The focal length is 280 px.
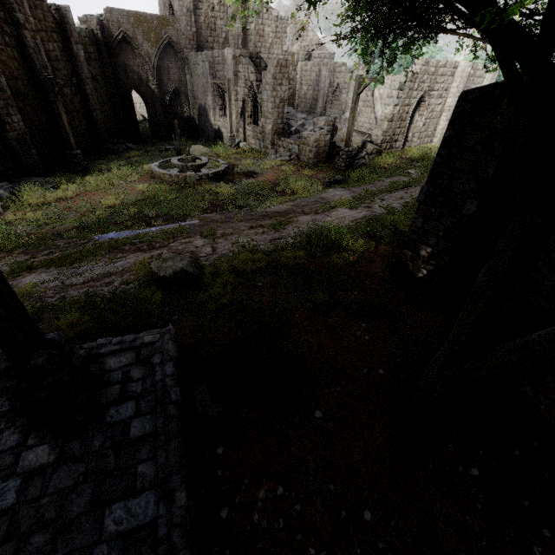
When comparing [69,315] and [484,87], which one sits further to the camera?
[69,315]

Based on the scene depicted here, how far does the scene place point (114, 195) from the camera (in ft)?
42.7

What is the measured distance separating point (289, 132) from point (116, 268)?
1771cm

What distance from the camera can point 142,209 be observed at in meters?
11.7

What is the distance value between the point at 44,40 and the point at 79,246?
1740 centimetres

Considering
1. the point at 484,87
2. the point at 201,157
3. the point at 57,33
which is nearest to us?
the point at 484,87

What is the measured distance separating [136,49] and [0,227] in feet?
77.4

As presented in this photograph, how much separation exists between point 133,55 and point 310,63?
768 inches

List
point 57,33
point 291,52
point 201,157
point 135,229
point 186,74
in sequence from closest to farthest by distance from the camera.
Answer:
point 135,229
point 201,157
point 57,33
point 186,74
point 291,52

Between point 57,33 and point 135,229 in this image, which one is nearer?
point 135,229

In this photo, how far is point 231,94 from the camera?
22.6m

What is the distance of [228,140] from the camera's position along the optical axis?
72.2ft

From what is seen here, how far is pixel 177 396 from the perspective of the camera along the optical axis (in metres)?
4.23

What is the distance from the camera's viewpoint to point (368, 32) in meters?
3.42

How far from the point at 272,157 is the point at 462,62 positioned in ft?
55.0

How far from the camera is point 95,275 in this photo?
7777 mm

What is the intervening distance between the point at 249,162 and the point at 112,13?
1885 cm

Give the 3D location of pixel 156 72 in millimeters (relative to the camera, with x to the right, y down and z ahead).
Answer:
(-11607, -19678, 26625)

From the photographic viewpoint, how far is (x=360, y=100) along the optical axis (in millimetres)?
29344

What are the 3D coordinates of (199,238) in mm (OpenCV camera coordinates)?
(-2784, -1400, 9844)

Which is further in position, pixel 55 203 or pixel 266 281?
pixel 55 203

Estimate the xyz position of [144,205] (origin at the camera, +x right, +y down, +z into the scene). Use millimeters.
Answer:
(-5831, -3134, 12156)

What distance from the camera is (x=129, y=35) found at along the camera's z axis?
23.9 m
